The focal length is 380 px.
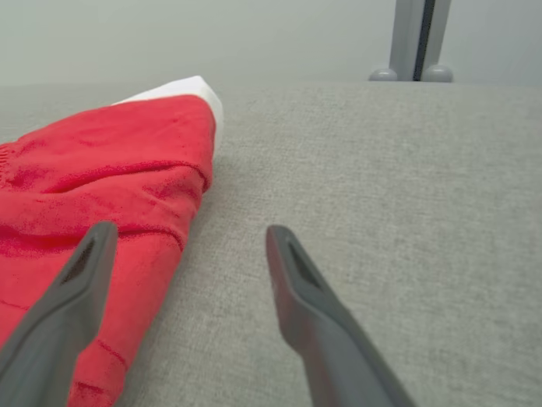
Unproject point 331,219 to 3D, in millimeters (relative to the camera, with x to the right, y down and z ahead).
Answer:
(29, 8, 200)

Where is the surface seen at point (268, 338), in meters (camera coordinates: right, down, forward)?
(-0.002, 0.053, 0.151)

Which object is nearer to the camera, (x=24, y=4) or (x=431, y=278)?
(x=431, y=278)

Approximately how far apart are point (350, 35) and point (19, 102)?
0.457 m

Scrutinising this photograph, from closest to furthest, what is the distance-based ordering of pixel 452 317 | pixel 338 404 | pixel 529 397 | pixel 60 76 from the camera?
pixel 338 404
pixel 529 397
pixel 452 317
pixel 60 76

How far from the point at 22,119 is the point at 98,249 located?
34.9 centimetres

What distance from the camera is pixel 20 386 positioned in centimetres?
5.5

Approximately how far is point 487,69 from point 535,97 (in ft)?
1.062

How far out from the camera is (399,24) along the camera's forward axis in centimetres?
56.2

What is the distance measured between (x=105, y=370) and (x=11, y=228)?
8.0 centimetres

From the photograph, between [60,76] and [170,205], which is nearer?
[170,205]

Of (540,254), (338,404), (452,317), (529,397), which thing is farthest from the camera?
(540,254)

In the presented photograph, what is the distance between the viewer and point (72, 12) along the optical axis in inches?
26.62

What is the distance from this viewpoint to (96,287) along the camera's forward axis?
79 millimetres

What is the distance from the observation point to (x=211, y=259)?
18.3cm

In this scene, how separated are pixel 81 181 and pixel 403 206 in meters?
0.160

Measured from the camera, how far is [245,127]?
28.1cm

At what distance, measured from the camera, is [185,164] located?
7.00 inches

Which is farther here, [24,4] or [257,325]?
[24,4]

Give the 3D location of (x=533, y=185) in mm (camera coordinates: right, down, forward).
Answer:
(127, -9, 212)

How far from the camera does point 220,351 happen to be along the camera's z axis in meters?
0.148

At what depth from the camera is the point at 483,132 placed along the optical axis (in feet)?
0.836

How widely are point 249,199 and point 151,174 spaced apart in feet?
0.205
